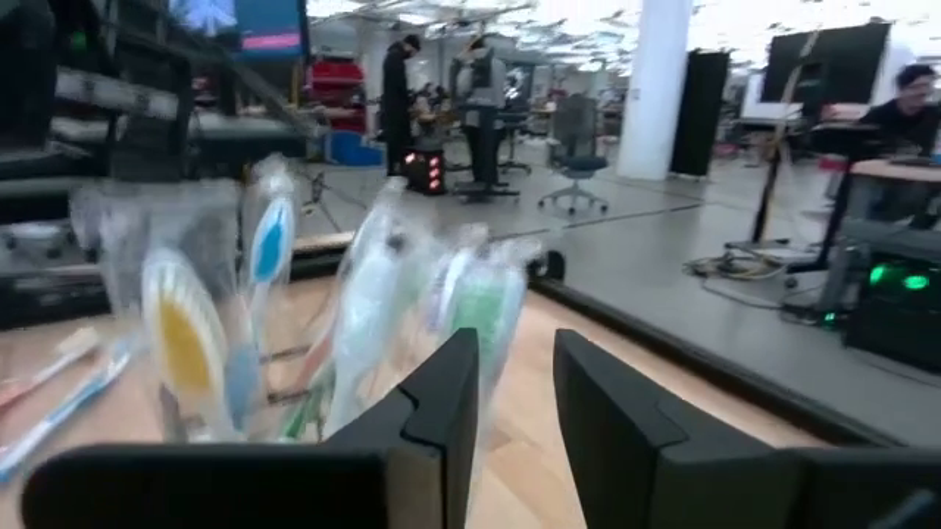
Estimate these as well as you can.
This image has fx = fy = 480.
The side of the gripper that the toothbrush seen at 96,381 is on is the left.
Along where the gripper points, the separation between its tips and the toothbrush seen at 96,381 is 22 centimetres.
